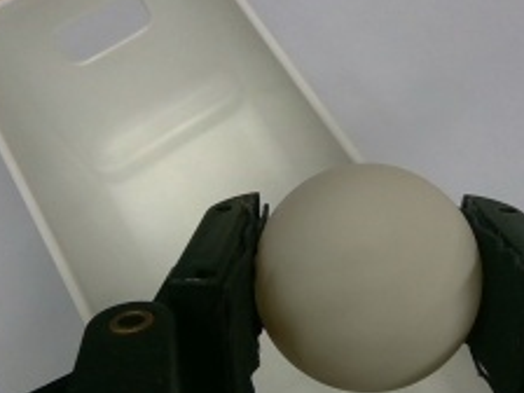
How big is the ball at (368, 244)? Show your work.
Actual size ≈ 4.0 cm
Edges: (368, 164), (368, 391)
Size in the image = 391 - 164 = 227 px
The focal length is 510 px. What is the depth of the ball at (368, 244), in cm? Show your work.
Depth = focal length · actual size / size in the image = 510 · 4.0 / 227 = 9.0 cm
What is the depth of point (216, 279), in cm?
7.6
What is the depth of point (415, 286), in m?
0.082
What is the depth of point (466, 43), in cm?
27.4
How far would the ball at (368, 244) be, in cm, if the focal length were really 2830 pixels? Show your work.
Depth = focal length · actual size / size in the image = 2830 · 4.0 / 227 = 49.9 cm
